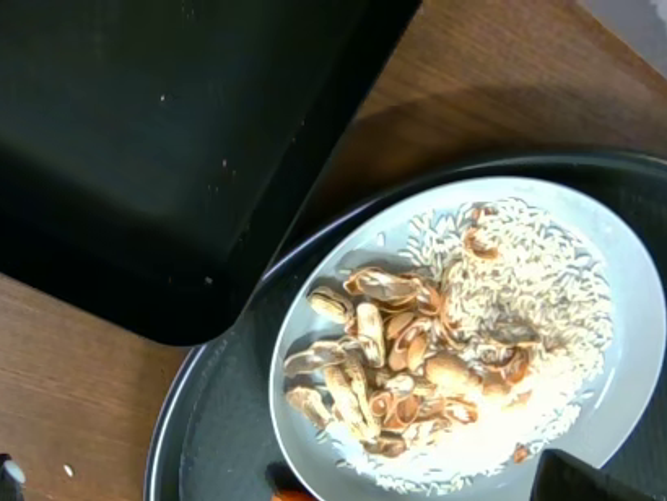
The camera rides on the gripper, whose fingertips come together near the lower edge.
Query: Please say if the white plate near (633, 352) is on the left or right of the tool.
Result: right
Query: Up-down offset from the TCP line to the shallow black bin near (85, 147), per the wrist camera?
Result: up 32 millimetres
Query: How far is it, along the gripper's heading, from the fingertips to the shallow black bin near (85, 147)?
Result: approx. 146 millimetres
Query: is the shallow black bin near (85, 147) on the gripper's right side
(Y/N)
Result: N
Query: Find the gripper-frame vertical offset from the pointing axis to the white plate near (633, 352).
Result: down 66 millimetres
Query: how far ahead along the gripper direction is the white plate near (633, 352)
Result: approx. 147 millimetres
